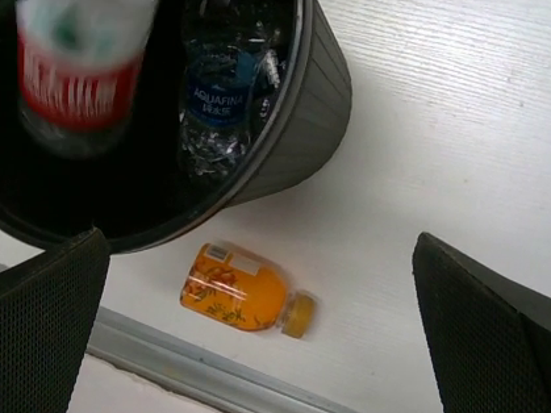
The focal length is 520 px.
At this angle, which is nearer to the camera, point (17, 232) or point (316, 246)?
point (17, 232)

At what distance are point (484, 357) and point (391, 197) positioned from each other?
15.10 inches

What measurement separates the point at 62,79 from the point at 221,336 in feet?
1.151

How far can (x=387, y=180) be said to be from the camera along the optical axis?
0.474 meters

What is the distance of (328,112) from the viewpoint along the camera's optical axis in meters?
0.366

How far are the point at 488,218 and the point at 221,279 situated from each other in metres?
0.240

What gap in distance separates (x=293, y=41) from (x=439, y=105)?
27.1cm

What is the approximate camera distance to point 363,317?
48.7cm

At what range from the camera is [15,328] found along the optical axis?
3.96 inches

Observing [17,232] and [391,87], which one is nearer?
[17,232]

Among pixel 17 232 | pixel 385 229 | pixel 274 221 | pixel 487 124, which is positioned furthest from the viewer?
pixel 274 221

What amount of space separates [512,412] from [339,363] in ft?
1.398

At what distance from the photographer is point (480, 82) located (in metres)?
0.444

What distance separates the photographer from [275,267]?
1.682 feet

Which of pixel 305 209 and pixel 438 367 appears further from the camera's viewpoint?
pixel 305 209

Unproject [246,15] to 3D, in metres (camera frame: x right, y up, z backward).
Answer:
(-0.021, 0.139, -0.368)

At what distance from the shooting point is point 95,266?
0.466 ft

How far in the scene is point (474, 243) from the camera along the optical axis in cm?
45.2

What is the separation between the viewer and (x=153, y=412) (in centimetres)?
56.0

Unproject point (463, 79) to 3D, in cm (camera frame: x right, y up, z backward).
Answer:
(16.7, 11.3, -44.8)

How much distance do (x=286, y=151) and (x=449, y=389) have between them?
19.9 centimetres

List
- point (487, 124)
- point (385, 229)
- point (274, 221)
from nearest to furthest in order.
1. point (487, 124)
2. point (385, 229)
3. point (274, 221)

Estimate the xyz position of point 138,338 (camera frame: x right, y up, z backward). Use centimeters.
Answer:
(-14.9, -14.4, -56.9)
